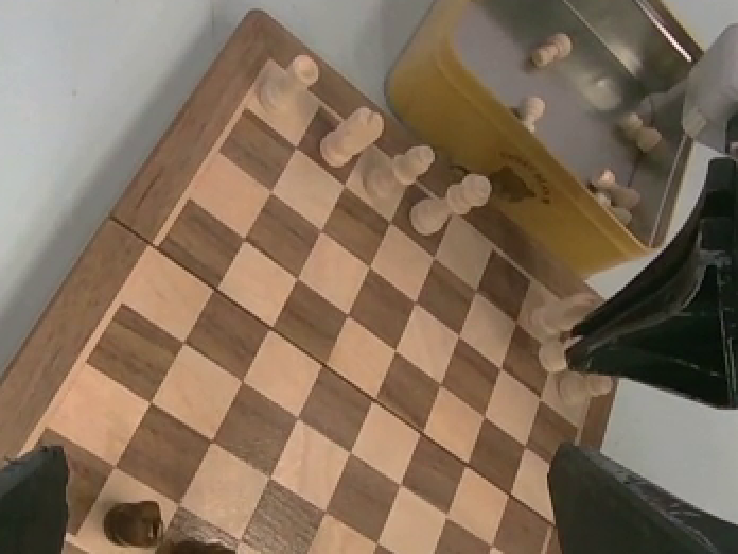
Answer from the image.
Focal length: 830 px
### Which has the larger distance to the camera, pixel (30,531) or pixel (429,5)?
pixel (429,5)

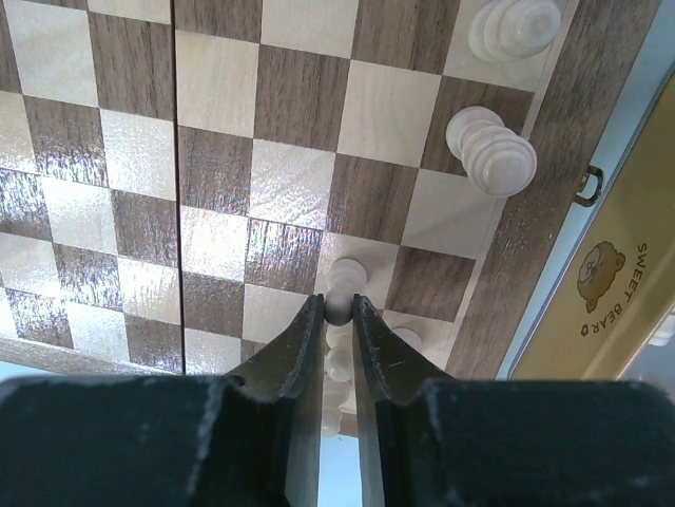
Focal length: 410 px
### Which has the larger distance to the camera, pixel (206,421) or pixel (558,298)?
pixel (558,298)

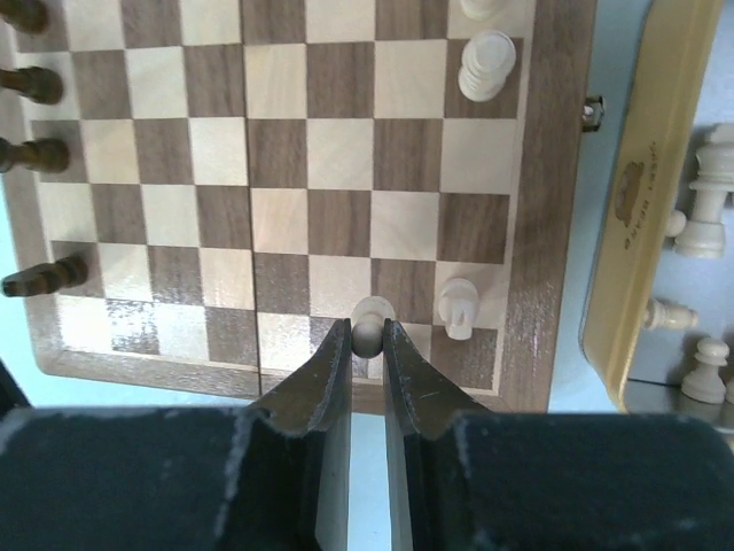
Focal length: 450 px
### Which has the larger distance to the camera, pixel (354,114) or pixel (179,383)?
pixel (179,383)

